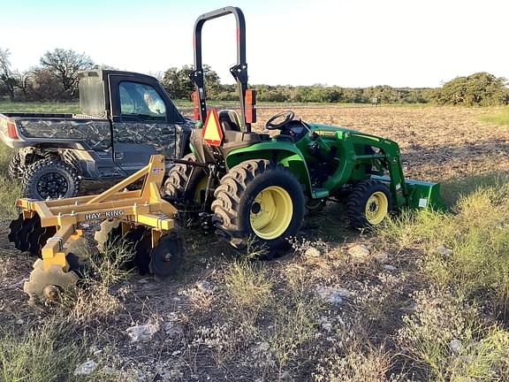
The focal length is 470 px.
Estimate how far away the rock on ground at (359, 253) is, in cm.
469.5
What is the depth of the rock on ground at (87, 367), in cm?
266.2
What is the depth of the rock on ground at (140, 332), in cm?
316.6
